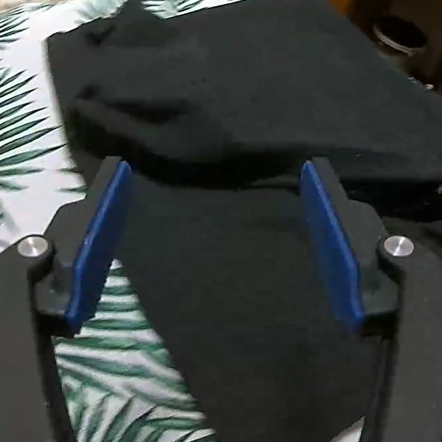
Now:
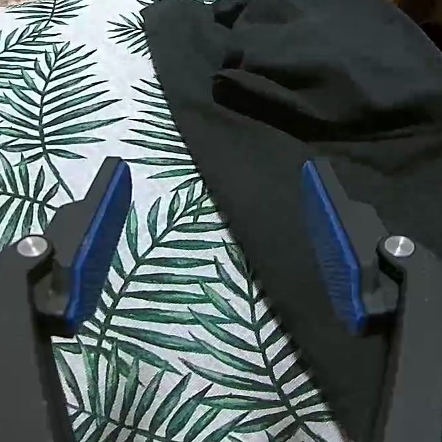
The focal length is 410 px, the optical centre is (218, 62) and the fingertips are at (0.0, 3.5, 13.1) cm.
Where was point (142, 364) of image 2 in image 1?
[88, 389]
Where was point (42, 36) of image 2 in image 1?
out of view
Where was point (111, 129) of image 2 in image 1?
[49, 159]
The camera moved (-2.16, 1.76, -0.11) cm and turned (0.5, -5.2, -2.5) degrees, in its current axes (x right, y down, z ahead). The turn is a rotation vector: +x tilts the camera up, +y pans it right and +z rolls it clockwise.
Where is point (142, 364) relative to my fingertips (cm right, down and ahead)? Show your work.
Same point in image 1: (88, 389)
Lens distortion: too large to triangulate
Estimated depth ≈ 14.6 cm
Right of the camera ≈ -3.4 cm
Down from the camera ≈ 13.7 cm
From the fingertips = (right, down, depth) − fingertips = (-3.4, 13.7, 14.6) − (0.0, 3.5, 13.1) = (-3.4, 10.2, 1.5) cm
Would closing now pinch that exact spot? no
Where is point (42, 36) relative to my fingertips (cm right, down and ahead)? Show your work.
Same point in image 1: out of view, so can't triangulate
Estimated depth ≈ 33.0 cm
Right of the camera ≈ -15.2 cm
Down from the camera ≈ -2.3 cm
From the fingertips = (right, down, depth) − fingertips = (-15.2, -2.3, 33.0) − (0.0, 3.5, 13.1) = (-15.2, -5.8, 19.9) cm
Would closing now pinch that exact spot? no
